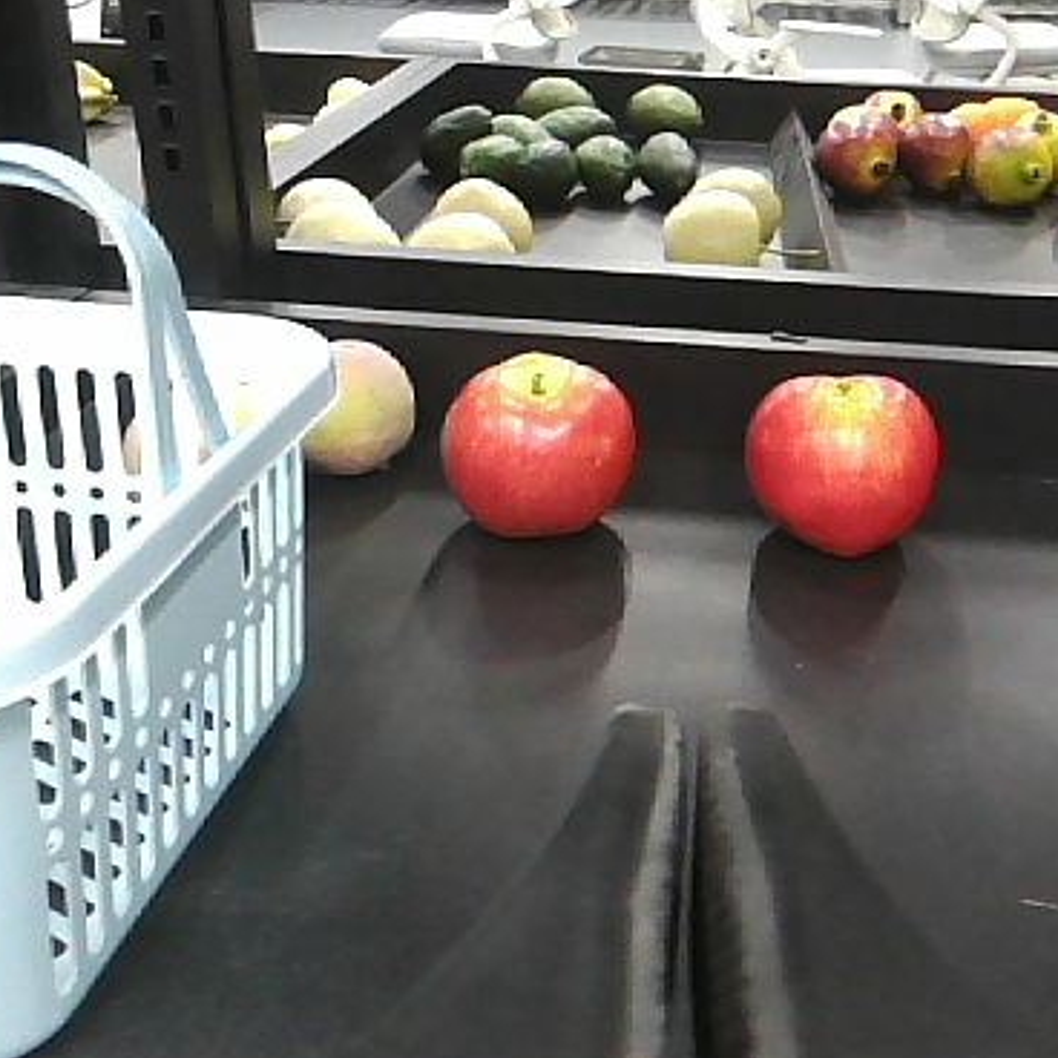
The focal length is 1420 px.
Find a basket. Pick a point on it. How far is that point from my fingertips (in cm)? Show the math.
Where the fingertips would meet: pixel (688, 816), depth: about 12.0 cm
Basket: pixel (41, 645), depth: about 35.8 cm
Forward = object depth - fingertip depth = 35.8 - 12.0 = 23.8 cm
Right of the fingertips: about -16.1 cm
Down from the fingertips: about 1.6 cm
Total distance = sqrt(forward^2 + right^2 + down^2) = sqrt(23.8^2 + (-16.1)^2 + 1.6^2) = 28.8 cm
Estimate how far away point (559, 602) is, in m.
0.678
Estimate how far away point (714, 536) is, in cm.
74.8
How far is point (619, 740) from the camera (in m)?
0.106
